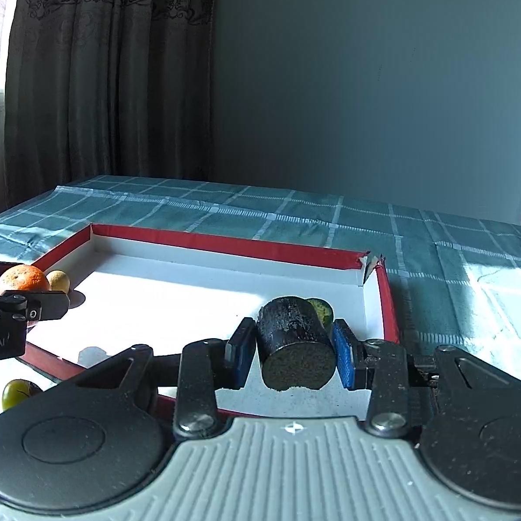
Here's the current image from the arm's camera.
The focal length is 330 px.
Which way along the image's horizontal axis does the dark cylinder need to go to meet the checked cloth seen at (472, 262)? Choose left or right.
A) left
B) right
B
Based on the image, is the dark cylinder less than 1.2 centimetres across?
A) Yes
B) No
B
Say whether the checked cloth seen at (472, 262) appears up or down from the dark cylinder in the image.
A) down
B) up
B
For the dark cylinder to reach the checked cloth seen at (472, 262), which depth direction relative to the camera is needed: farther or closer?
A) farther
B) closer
A
